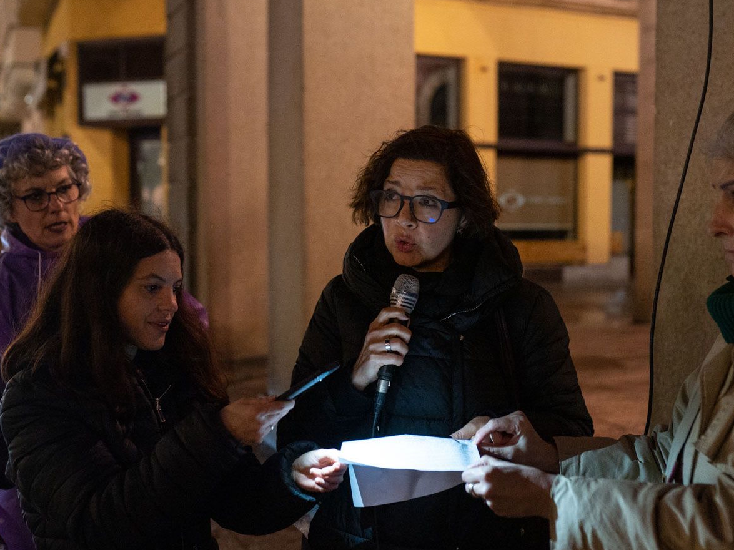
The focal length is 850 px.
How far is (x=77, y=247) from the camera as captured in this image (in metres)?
2.27

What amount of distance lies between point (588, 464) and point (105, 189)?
15.0 m

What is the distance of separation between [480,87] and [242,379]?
1150 centimetres

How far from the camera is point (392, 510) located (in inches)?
88.7

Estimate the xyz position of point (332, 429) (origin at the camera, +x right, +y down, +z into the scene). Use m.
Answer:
(-0.10, 0.43, 2.39)

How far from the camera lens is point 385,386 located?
217 centimetres

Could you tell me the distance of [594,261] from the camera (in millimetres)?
19854

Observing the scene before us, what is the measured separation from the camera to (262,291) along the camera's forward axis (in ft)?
30.0

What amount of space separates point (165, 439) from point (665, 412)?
1.95m

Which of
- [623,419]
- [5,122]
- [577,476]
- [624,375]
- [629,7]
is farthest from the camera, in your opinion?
[5,122]

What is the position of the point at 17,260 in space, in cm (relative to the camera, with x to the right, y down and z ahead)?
(-125, -5, 311)

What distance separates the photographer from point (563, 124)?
64.4 ft

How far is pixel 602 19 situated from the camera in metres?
19.0

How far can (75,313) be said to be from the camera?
7.23 feet

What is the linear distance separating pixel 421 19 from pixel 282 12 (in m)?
11.3

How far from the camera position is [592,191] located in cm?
1954

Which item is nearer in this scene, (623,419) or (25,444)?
(25,444)

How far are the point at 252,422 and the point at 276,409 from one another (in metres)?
0.07

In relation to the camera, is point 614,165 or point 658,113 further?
point 614,165

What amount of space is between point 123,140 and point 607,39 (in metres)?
10.7

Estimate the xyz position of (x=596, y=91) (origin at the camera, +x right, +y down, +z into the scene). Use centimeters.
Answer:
(520, -415, 1918)

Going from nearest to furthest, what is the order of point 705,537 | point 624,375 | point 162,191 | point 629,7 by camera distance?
point 705,537 → point 624,375 → point 162,191 → point 629,7
